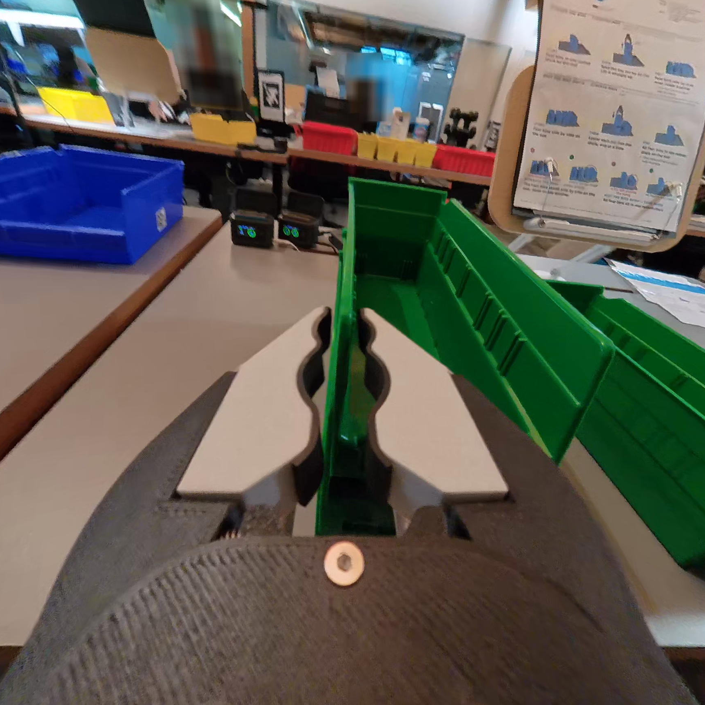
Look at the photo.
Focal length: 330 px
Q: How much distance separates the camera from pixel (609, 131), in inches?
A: 19.2 in
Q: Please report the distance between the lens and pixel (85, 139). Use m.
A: 1.600 m
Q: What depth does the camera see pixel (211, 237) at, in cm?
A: 67.7 cm
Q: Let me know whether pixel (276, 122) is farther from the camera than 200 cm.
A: yes
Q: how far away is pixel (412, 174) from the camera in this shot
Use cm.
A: 184.6 cm
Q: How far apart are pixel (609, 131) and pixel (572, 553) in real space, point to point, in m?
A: 0.668 m
